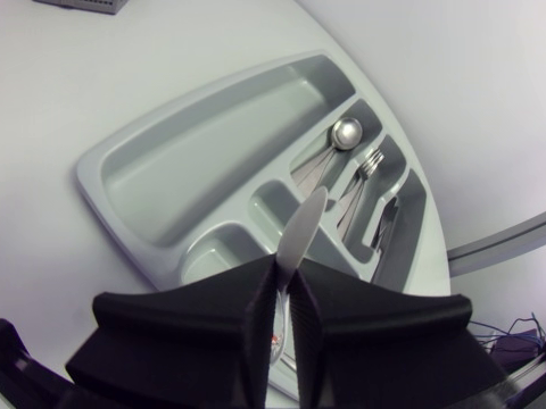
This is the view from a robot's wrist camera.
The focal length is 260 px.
Could you estimate how far the spoon at pixel (345, 133) is from the camera in m?
0.337
Could you estimate how far the drawer organizer at pixel (195, 170) is from the camera in m?
0.210
Could you estimate how far point (336, 238) is from the camera in m?
0.212
Could you estimate how far point (405, 211) is from the camera in m?
0.361
Could you estimate how far point (184, 49) is from the camera in m?
0.249
Could you estimate how far point (237, 92) is from the camera in m?
0.229
Please tell me the depth of point (240, 127) as seen from the camera. [m]
0.257
